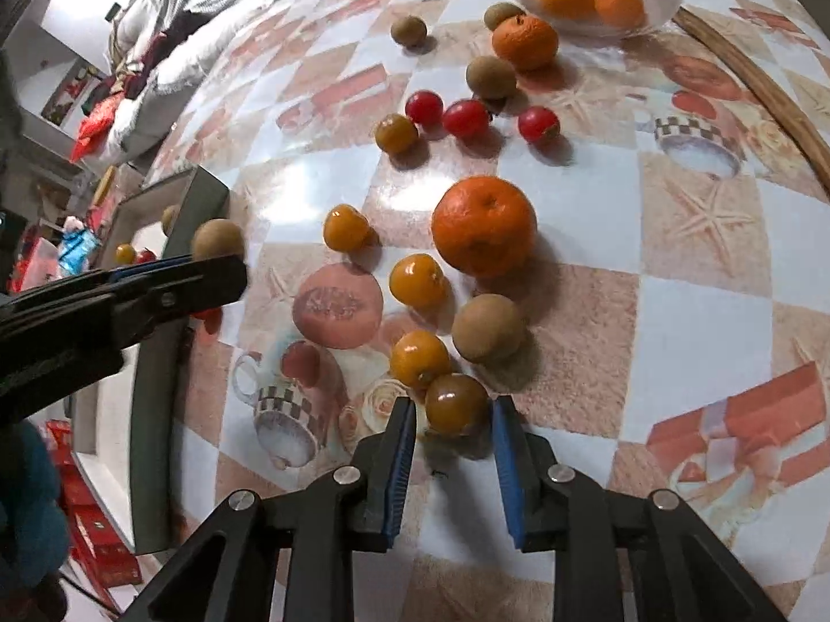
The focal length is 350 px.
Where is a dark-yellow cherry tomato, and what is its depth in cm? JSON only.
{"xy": [457, 404], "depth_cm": 11.7}
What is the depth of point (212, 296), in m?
0.108
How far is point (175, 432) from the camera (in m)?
0.183
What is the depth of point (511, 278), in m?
0.140
